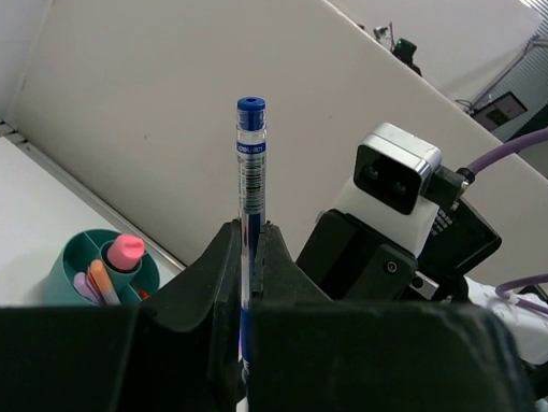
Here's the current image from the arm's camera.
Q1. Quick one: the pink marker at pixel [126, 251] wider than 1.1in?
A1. yes

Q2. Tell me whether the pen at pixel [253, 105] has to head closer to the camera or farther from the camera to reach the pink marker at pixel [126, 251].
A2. farther

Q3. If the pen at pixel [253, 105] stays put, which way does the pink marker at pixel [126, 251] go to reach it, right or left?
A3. right

